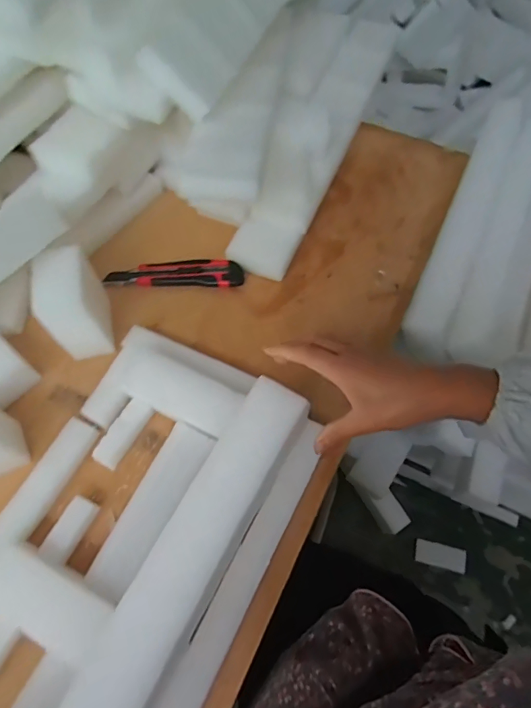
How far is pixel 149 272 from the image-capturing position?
1.881 feet

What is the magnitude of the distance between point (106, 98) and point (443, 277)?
1.507 feet

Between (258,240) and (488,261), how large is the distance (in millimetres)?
324

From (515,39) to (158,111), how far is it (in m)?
1.67

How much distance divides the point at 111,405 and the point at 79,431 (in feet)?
0.14

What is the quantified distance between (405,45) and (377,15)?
146mm

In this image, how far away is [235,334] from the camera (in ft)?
1.80

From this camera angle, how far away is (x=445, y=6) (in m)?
1.18

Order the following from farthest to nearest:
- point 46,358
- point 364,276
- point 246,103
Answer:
point 364,276, point 46,358, point 246,103

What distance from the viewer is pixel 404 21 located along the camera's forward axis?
1.27 metres

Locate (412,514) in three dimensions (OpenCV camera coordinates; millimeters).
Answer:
(354, 387, 1044)

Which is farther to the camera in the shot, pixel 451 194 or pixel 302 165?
pixel 451 194

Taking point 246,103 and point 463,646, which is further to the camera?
point 246,103

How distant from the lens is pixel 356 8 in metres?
1.40

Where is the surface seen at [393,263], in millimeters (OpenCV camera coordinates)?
(176, -124, 595)

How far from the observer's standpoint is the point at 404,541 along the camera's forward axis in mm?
1017

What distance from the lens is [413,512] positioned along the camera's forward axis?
104.2 centimetres

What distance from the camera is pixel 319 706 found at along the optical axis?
318 mm

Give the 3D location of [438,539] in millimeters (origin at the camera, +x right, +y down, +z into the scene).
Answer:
(413, 442, 1032)

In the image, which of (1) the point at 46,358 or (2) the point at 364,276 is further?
(2) the point at 364,276

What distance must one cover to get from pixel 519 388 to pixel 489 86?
147.0 centimetres

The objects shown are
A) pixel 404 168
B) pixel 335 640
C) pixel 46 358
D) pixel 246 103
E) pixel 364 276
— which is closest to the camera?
pixel 335 640

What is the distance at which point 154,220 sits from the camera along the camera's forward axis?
631 millimetres
